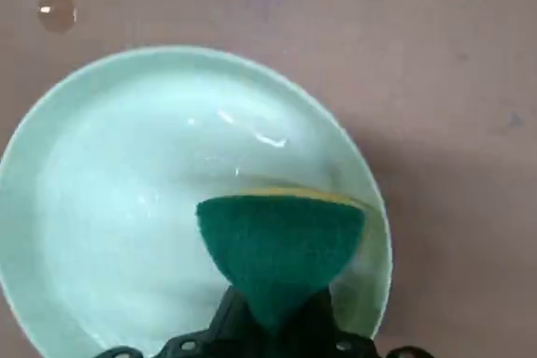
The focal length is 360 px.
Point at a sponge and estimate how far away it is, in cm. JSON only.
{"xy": [280, 239], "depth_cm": 12.7}
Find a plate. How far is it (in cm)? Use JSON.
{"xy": [140, 179], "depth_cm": 17.3}
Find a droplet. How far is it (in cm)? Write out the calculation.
Pixel: (56, 11)
Endpoints: (37, 14), (76, 14)
Apparent size = 76 - 37 = 39 px
True size ≈ 1.8 cm
Depth = focal length · true size / apparent size = 360 · 1.8 / 39 = 16.6 cm
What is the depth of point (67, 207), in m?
0.177
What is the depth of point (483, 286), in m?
0.173
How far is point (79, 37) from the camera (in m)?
0.165
